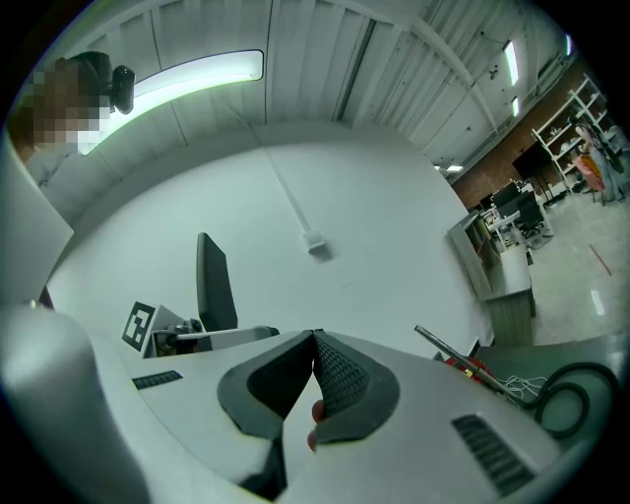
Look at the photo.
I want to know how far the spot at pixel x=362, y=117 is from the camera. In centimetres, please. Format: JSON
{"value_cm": 120.2}

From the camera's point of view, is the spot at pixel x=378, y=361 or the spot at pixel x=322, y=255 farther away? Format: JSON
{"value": "spot at pixel x=322, y=255"}

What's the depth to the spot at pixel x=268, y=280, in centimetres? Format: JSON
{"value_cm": 65.4}

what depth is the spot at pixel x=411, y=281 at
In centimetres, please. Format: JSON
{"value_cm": 77.8}

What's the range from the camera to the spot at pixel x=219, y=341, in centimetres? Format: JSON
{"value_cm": 11.3}

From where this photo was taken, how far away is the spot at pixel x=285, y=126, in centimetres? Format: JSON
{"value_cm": 111.6}

